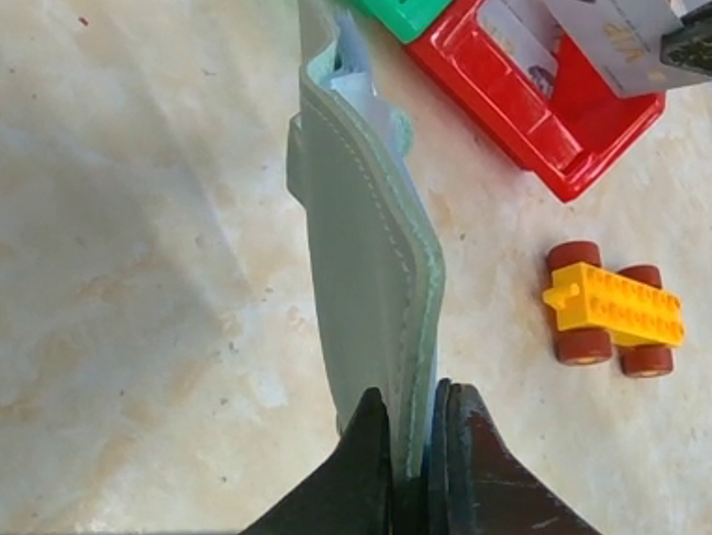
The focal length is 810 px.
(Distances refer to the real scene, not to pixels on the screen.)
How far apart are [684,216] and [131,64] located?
1.372 feet

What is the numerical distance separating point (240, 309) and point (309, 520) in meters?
0.21

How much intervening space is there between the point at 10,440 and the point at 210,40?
16.7 centimetres

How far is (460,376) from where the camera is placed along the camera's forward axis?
36.0cm

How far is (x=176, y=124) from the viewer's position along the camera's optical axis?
297mm

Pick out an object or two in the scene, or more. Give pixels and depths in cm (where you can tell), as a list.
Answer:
- yellow brick-built toy car (613, 309): 40.7 cm
- card holder (369, 234)

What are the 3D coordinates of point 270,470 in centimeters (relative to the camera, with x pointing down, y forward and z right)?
(7.1, 28.2, -2.9)

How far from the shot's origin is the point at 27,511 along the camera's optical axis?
0.747ft

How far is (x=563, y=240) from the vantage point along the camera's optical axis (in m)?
0.45

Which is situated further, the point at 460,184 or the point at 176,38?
the point at 460,184

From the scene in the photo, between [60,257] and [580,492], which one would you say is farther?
[580,492]

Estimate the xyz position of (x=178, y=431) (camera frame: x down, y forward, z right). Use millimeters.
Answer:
(53, 264, -57)

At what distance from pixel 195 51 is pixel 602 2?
180 mm

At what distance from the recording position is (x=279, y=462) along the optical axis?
0.936 feet

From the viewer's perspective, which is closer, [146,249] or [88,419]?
[88,419]

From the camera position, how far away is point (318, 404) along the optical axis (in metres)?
0.30

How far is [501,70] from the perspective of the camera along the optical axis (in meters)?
0.37

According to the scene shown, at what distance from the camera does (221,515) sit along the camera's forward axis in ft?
0.87
